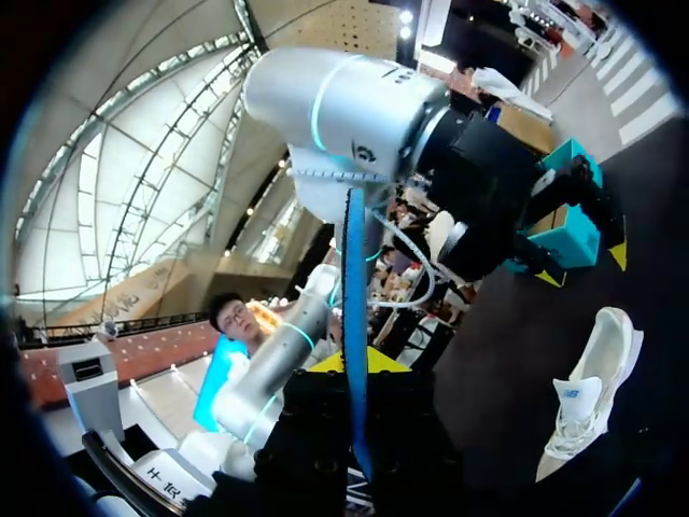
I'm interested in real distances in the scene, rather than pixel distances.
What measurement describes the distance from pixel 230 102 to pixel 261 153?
1.709 meters

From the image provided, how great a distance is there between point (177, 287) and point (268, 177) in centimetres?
379.7

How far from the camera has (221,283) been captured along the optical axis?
17.492 feet

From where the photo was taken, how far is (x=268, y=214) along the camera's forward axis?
5.991m

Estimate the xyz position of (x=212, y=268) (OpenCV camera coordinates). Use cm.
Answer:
(-382.8, 9.4, 501.8)

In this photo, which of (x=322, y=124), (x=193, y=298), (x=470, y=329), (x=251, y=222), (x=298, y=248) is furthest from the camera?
(x=298, y=248)

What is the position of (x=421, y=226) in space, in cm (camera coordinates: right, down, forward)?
(37.1, -23.1, 131.6)

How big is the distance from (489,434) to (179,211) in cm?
573.0

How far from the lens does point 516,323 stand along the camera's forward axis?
515mm

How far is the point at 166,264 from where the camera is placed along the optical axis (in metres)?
3.598

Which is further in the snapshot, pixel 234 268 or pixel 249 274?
pixel 249 274

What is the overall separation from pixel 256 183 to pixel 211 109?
8.169 feet

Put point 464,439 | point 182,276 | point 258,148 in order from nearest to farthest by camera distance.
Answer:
point 464,439, point 182,276, point 258,148

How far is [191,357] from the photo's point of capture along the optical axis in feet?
7.971

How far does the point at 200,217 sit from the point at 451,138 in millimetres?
5762

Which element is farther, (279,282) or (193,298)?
(279,282)

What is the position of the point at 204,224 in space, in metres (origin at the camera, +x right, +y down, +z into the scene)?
(-3.747, -0.976, 4.469)

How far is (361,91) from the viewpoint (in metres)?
0.119

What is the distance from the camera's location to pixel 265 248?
6.359m

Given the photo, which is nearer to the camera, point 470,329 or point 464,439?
point 464,439

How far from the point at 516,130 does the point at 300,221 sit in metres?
6.078

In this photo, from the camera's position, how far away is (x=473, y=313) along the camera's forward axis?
0.801m

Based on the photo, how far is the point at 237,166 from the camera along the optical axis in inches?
181.95
